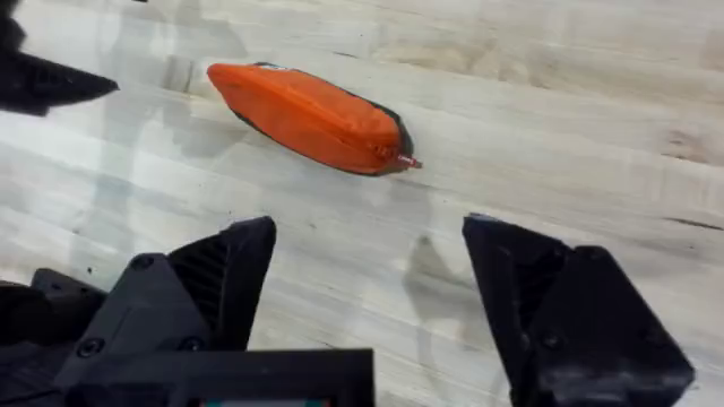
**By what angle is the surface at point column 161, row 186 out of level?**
0°

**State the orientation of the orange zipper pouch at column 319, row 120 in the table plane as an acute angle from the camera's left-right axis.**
23°

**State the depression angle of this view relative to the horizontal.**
73°

